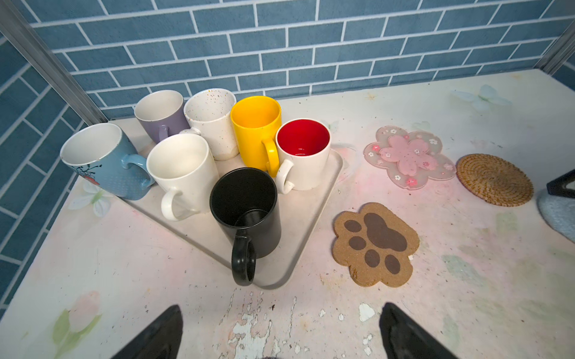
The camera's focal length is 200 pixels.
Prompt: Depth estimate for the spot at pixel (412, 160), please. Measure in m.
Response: Somewhere near 0.382 m.

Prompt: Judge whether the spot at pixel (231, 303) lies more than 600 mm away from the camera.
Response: No.

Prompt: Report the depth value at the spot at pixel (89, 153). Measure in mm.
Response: 315 mm.

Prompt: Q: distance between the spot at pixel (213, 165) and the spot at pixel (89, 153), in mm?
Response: Roughly 204 mm.

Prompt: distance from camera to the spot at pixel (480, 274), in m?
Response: The spot at pixel (480, 274) sits about 0.273 m away.

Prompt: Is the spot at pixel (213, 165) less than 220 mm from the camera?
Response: No.

